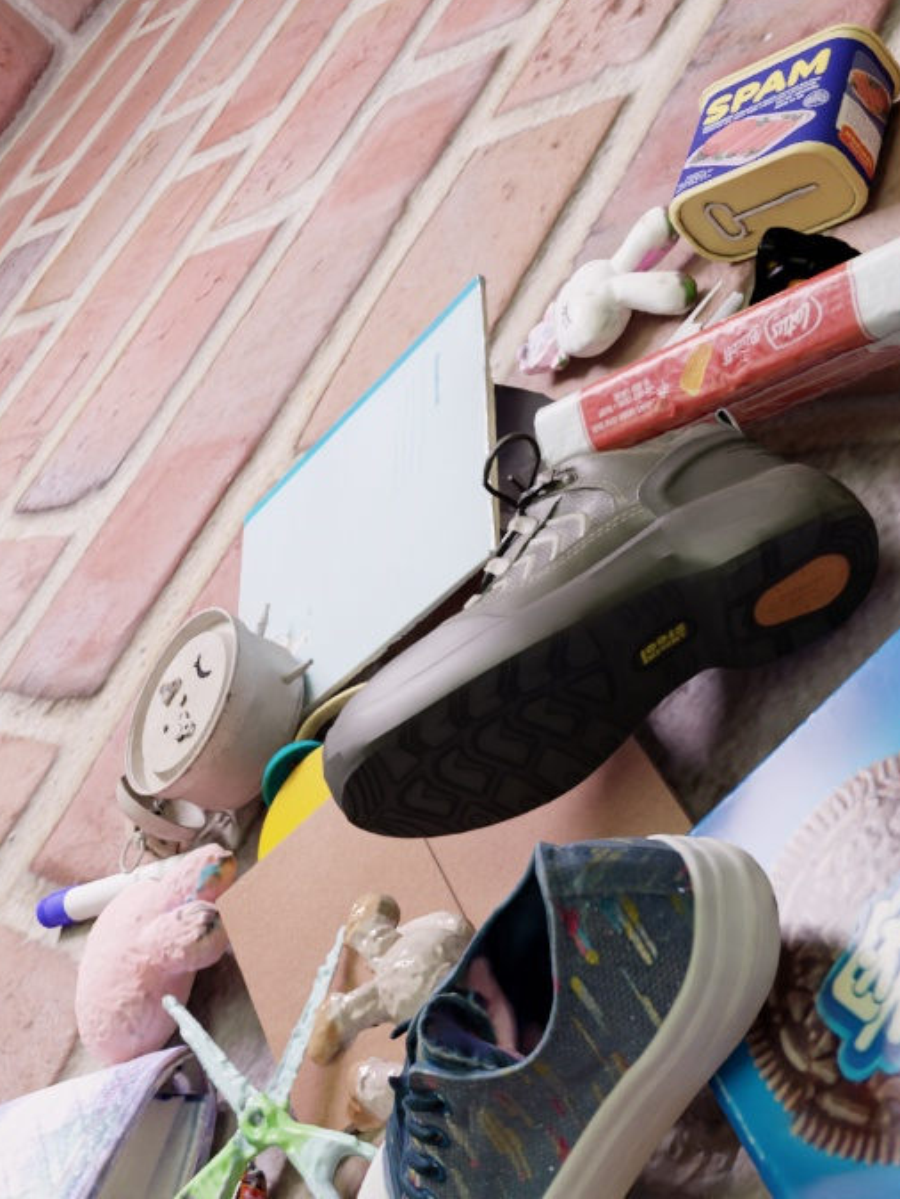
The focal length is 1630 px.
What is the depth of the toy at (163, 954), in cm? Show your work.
Edge pixels: (220, 847), (88, 1054)
Physical size ~ 11.9 cm
Size in pixels = sqrt((220 - 88)**2 + (1054 - 847)**2) = 246 px
Distance = focal length * physical size / size in pixels = 1630 * 11.9 / 246 = 78.8 cm
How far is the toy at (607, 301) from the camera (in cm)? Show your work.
Edge pixels: (517, 369), (694, 281)
Physical size ~ 11.2 cm
Size in pixels = sqrt((694 - 517)**2 + (369 - 281)**2) = 198 px
Distance = focal length * physical size / size in pixels = 1630 * 11.2 / 198 = 92.2 cm
